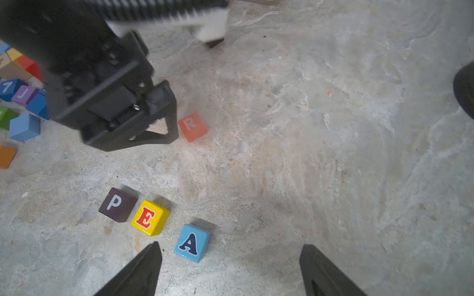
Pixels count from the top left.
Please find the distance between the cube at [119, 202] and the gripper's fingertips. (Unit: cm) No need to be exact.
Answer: 17 cm
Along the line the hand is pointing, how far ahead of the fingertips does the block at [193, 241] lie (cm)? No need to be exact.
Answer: 6 cm
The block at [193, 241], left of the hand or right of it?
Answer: left
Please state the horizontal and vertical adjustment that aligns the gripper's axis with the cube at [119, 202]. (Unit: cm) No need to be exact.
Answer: left 14 cm / down 5 cm
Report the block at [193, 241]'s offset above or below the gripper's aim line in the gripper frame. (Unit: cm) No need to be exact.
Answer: down 7 cm
